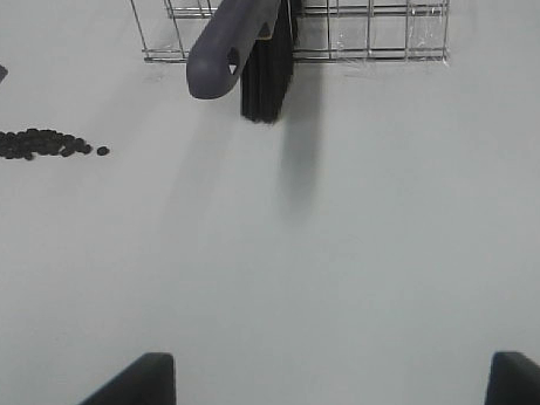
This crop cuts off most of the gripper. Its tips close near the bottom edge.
Am I supposed to move up or down in my camera frame to point at the brush at pixel (248, 46)? Tell me briefly.
It's up.
Relative to my fingertips, how far to the side is the brush at pixel (248, 46)? Tell me briefly.
Something like 4.7 centimeters to the left.
Would the brush at pixel (248, 46) remain out ahead of the end effector after it moves 10 centimeters forward? (yes/no)
yes
